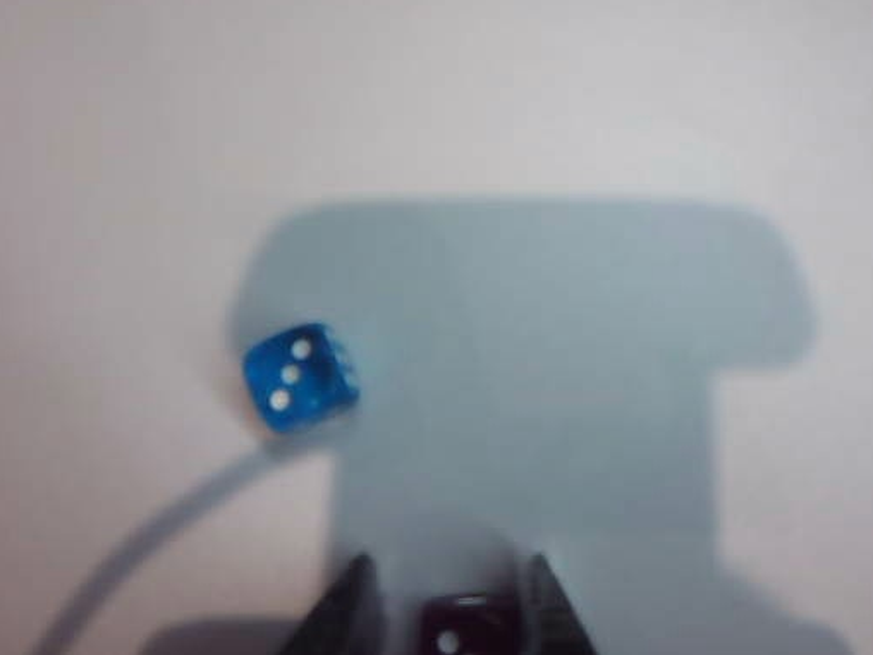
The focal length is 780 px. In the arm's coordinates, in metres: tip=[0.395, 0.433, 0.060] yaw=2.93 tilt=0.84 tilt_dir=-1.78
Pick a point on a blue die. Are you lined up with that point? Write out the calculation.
Blue die: pixel (298, 372)
Going straight down, the gripper lands at: (459, 546)
Offset right in the picture ≈ -0.021 m
Offset up in the picture ≈ 0.022 m
Picture right, in the arm's axes = (cos(yaw), sin(yaw)) = (cos(2.93), sin(2.93)) = (-0.978, 0.210)
Picture up, in the arm's axes = (-sin(yaw), cos(yaw)) = (-0.210, -0.978)
Move = offset right · picture right + offset up · picture up = -0.021 · (-0.978, 0.210) + 0.022 · (-0.210, -0.978) = (0.016, -0.026) m
New position = tip + move = (0.395, 0.433) + (0.016, -0.026) = (0.411, 0.407) m
Length of the move = √(0.016² + (-0.026)²) = 0.031 m
Lined up (within 0.02 m)? 0.031 ≥ 0.02, so no
